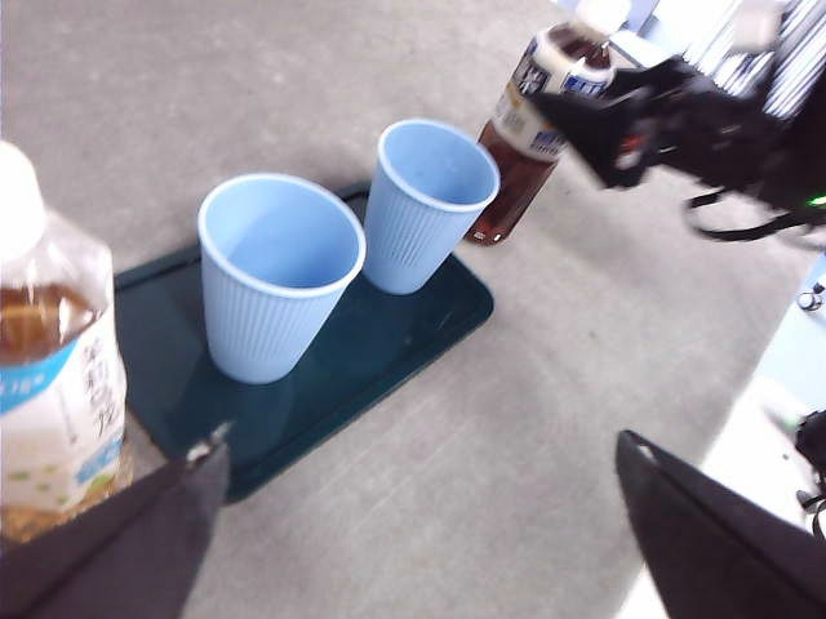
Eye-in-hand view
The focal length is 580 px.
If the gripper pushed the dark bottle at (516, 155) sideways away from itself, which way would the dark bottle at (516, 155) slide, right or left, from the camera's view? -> right
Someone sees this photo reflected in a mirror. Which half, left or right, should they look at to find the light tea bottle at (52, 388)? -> right
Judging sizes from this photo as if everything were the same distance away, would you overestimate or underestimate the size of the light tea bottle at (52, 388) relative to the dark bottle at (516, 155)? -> overestimate
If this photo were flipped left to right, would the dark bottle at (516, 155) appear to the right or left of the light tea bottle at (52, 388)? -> left
